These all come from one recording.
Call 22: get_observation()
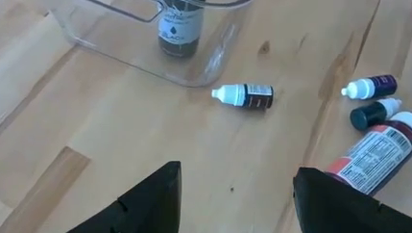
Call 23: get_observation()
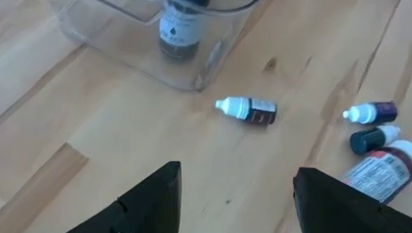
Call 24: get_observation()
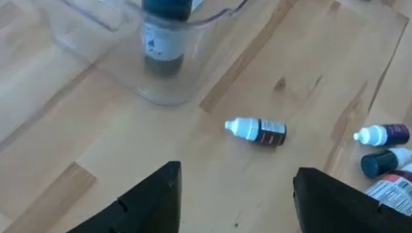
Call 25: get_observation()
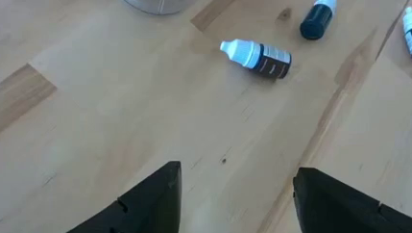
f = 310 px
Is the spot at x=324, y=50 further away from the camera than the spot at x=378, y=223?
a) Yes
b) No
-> a
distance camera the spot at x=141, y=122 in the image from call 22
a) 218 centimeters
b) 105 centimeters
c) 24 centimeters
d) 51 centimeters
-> c
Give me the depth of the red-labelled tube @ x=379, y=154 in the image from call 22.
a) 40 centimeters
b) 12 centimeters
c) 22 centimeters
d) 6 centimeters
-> c
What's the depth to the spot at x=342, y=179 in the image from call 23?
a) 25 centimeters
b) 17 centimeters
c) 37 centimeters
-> a
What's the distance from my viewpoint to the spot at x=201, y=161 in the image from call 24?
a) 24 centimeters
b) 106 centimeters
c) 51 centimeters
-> a
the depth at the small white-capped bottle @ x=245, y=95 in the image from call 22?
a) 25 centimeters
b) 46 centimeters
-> a
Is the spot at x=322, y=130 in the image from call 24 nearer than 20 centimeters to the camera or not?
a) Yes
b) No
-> b
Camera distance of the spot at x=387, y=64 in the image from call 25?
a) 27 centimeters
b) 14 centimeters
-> a
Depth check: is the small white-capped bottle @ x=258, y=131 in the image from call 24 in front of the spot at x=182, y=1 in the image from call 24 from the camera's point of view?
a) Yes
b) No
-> b
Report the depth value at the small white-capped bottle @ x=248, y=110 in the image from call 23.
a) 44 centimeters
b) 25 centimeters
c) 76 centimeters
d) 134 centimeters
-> b
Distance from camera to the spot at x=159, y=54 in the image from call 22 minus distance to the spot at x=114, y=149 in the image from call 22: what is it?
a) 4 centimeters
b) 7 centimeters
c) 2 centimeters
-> a
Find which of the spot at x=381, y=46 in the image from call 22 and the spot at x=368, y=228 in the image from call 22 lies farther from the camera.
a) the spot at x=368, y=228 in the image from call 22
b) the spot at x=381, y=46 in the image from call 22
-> b
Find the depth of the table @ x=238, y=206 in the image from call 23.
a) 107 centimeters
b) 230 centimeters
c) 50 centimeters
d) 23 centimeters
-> d
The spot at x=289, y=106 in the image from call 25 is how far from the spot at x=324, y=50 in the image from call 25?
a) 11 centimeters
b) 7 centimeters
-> b
